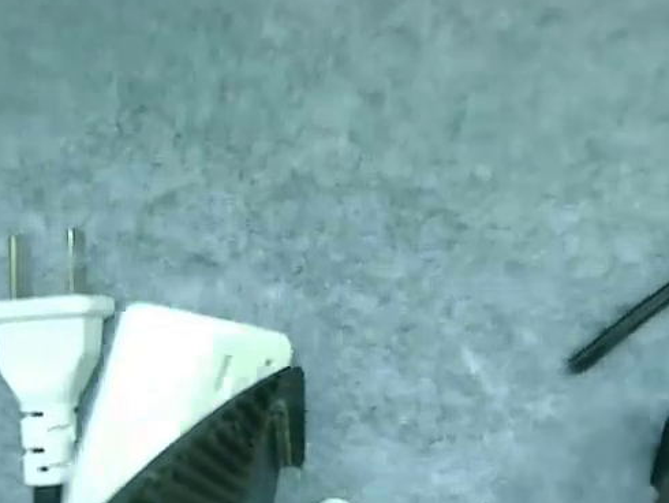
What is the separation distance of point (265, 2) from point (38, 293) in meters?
0.083

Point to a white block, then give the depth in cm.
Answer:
(180, 365), 11.8 cm

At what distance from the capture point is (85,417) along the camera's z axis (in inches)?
5.32

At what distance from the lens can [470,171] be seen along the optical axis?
127mm

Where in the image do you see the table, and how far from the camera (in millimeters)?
(452, 119), 130 millimeters

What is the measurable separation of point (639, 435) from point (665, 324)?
0.071 ft

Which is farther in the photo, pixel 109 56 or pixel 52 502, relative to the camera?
pixel 109 56

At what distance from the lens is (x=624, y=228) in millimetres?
120

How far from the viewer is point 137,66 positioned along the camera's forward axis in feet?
0.479

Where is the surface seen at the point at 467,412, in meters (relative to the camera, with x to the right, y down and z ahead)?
(0.026, 0.032, 0.120)

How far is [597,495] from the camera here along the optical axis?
113mm

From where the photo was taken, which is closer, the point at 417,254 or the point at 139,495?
the point at 139,495

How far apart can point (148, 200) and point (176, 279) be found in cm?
1.9

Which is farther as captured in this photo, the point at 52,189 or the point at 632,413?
the point at 52,189

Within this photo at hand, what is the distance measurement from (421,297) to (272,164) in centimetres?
4.4

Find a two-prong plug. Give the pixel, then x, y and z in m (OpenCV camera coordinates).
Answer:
(43, 336), at (-0.061, 0.018, 0.131)

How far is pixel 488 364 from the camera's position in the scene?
0.121 metres

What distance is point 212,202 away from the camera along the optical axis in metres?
0.137

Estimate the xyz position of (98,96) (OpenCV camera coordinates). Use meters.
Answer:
(-0.054, -0.036, 0.147)

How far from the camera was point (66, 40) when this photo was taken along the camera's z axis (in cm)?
15.1
